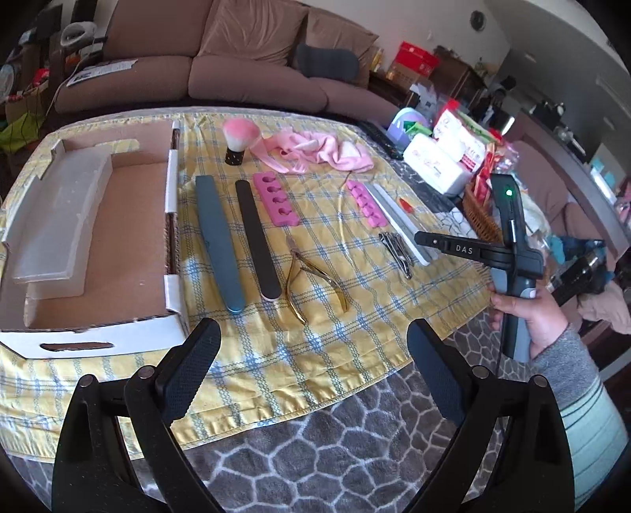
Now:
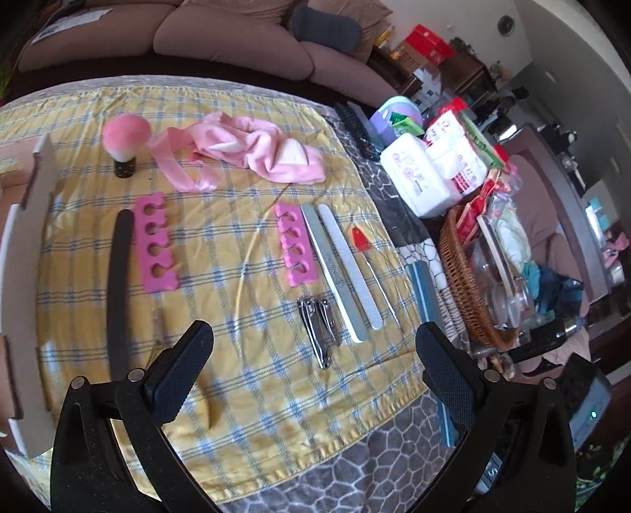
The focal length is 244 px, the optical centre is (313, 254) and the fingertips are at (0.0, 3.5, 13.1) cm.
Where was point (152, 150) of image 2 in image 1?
[252, 150]
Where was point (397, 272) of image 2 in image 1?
[438, 227]
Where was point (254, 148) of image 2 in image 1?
[323, 147]
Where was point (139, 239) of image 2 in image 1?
[264, 195]
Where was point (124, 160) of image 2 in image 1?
[239, 150]
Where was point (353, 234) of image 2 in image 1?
[401, 202]
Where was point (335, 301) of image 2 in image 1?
[402, 239]
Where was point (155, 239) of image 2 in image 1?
[277, 195]
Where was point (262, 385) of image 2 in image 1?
[371, 284]
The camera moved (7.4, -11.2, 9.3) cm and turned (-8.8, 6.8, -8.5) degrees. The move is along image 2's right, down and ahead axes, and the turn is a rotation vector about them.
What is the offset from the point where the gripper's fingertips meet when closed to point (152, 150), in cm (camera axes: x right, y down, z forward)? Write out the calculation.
Match in image 1: (252, 150)
Lens distortion: too large to triangulate
Depth ≈ 21.0 cm
Right of the camera ≈ -18.0 cm
Down from the camera ≈ -11.5 cm
From the fingertips = (right, down, depth) - fingertips = (-18.0, -11.5, 21.0) - (0.0, 3.5, 13.1) = (-18.0, -15.0, 7.9) cm
Would the fingertips close on that exact spot? no
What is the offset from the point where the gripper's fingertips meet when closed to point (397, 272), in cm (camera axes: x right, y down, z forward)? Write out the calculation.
Match in image 1: (438, 227)
Lens distortion: large, but it mostly cancels out here
Without the rotation = (438, 227) rotated by (8.8, -6.8, 8.5) degrees = (411, 207)
Parallax in y = 207 - 272 = -65 px
Pixels from centre = 207 - 254 = -47 px
Depth = (focal length * move down - pixels from centre * move ahead) / parallax = (244 * (-11.2) - (-47) * 9.3) / (-65) = (-2732.8 - (-437.1)) / (-65) = -2295.7 / (-65) = 35.3 cm
Right of the camera ≈ 12.7 cm
Down from the camera ≈ 2.8 cm
From the fingertips = (right, down, depth) - fingertips = (12.7, 2.8, 35.3) - (0.0, 3.5, 13.1) = (12.7, -0.7, 22.2) cm
Would the fingertips close on that exact spot? no
